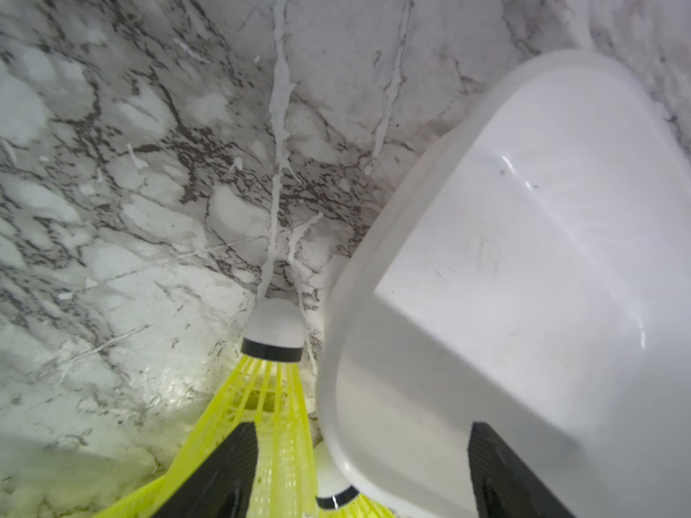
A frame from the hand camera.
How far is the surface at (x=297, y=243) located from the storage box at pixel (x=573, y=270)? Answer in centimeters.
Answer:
16.6 cm
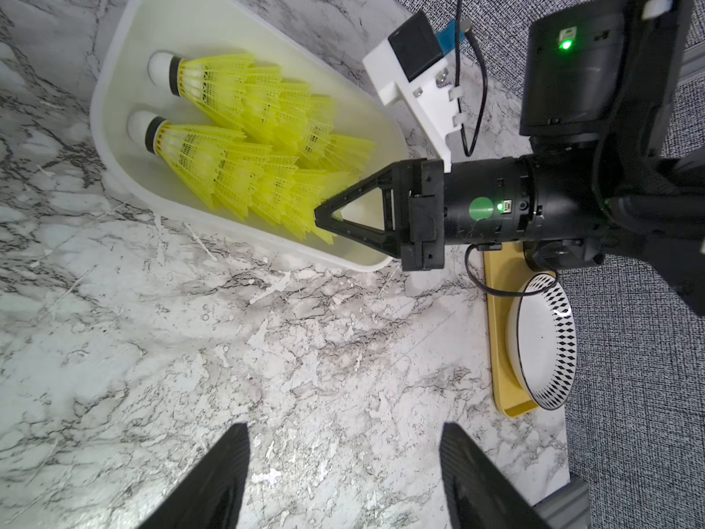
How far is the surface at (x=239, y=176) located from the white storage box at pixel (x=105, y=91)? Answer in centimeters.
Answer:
8.9 cm
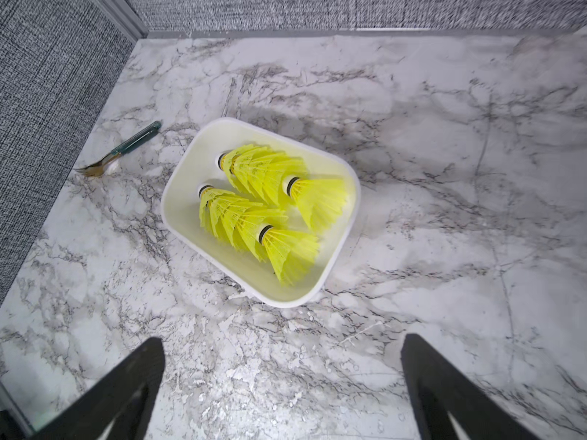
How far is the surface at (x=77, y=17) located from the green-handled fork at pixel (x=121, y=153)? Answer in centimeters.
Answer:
31.5 cm
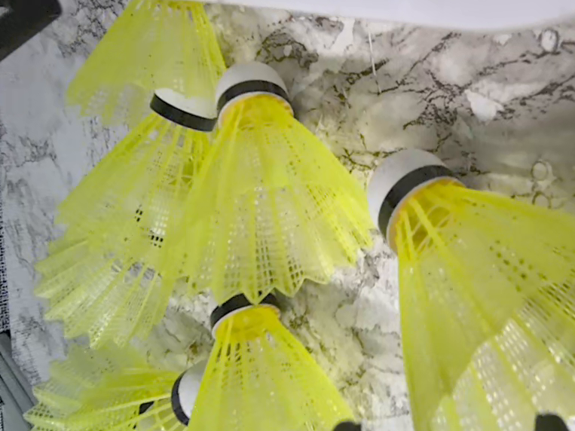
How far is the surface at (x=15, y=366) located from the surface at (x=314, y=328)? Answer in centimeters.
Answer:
53.3 cm
